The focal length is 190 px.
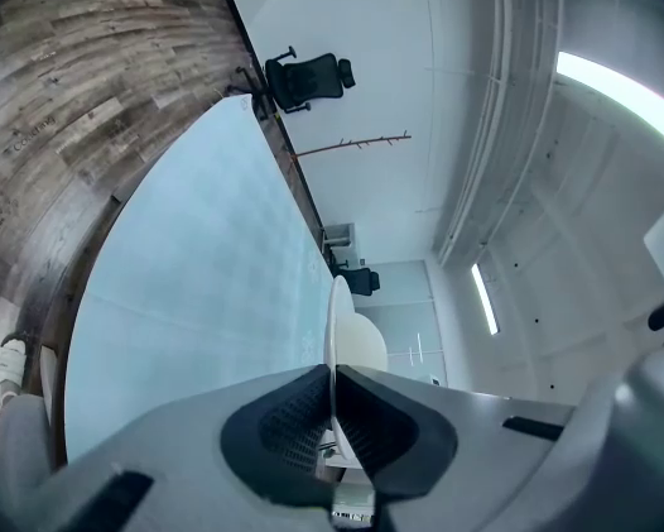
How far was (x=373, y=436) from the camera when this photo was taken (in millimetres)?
68

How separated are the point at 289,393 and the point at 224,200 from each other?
378 mm

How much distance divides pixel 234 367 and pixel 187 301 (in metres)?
0.169

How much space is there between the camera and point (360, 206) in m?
3.578

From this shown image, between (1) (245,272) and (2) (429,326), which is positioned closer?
(1) (245,272)

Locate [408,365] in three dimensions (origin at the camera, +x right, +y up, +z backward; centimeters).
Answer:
(146.1, -189.4, -323.6)

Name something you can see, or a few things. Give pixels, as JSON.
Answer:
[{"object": "plate", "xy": [340, 329]}]

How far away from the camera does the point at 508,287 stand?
9.175ft

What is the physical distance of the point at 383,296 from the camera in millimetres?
4060

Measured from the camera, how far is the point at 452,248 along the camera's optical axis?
372.0 centimetres

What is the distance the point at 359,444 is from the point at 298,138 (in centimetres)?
313.7

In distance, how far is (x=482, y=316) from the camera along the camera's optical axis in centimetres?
338.7

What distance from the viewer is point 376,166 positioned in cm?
285.4

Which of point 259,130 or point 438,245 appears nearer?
point 259,130

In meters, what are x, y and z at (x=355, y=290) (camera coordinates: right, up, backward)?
(0.409, -0.420, -3.306)

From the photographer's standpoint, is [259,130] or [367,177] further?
[367,177]

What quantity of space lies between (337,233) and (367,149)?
1.868m

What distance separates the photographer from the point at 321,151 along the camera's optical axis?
8.615 ft
